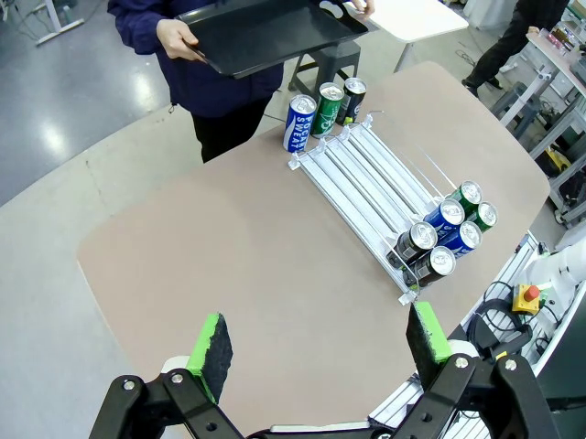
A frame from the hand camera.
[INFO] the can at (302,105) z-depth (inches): 24.1
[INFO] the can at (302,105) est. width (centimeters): 4.8
